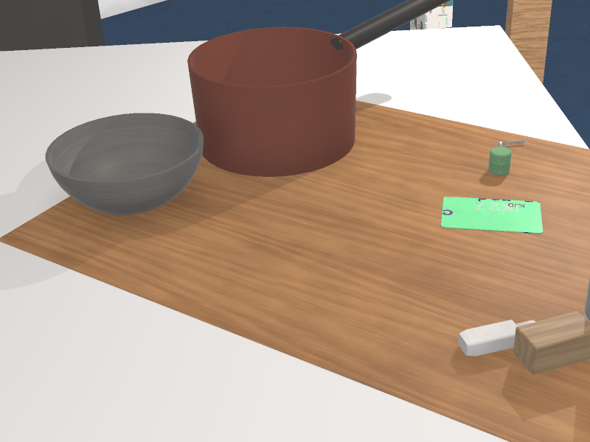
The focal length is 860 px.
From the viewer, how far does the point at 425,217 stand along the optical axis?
76.4 centimetres

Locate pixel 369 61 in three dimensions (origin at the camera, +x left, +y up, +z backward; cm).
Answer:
(-9.5, 20.4, -109.9)

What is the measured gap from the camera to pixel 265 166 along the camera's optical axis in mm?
837

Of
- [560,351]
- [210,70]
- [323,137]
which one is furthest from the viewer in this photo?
[210,70]

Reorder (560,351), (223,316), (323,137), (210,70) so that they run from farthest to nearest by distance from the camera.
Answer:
1. (210,70)
2. (323,137)
3. (223,316)
4. (560,351)

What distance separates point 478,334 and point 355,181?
26.3cm

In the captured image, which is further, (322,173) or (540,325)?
(322,173)

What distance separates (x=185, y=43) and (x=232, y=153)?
400mm

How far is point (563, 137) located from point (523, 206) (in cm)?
15.7

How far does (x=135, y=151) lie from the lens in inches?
33.64

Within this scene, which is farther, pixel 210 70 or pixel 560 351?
pixel 210 70

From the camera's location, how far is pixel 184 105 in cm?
100.3

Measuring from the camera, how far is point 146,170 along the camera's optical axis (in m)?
0.849

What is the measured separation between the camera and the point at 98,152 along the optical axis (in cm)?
84.4

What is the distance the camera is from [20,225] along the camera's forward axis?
0.785 metres

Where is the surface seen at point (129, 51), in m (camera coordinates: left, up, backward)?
(0.225, 0.230, -1.169)

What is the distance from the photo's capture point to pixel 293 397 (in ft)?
1.886

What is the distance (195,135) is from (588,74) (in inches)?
81.49

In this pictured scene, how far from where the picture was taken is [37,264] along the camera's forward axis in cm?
72.7

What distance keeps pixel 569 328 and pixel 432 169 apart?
0.289 metres

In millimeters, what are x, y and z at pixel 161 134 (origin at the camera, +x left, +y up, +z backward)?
(132, 86, -850)

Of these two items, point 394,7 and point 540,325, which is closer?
point 540,325

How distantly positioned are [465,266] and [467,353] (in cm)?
11.4
